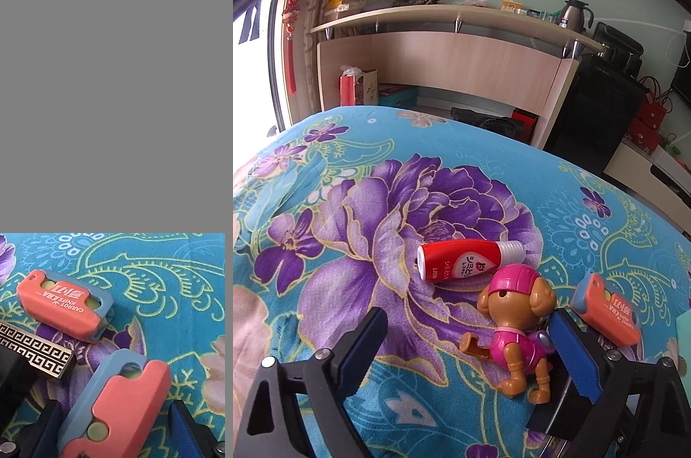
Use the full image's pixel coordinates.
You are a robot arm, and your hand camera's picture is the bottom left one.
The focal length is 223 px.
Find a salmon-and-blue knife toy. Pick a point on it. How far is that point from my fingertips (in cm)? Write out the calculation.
Where the fingertips would meet: pixel (115, 408), depth ≈ 12.9 cm
Salmon-and-blue knife toy: pixel (120, 417), depth ≈ 9.8 cm
Forward = object depth − fingertip depth = 9.8 − 12.9 = -3.1 cm
Right of the fingertips ≈ 0.2 cm
Down from the fingertips ≈ -0.4 cm
Distance = √(forward² + right² + down²) = √((-3.1)² + 0.2² + (-0.4)²) = 3.1 cm
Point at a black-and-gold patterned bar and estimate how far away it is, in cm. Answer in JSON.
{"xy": [27, 346], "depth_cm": 13.0}
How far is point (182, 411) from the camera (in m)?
0.101
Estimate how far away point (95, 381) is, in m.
0.110
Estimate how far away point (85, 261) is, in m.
0.187
